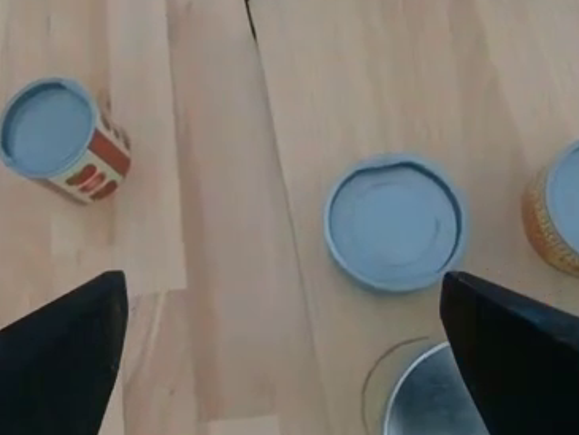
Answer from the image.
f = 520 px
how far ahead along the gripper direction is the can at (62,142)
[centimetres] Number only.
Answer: 20.0
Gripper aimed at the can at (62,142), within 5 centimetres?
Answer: No.
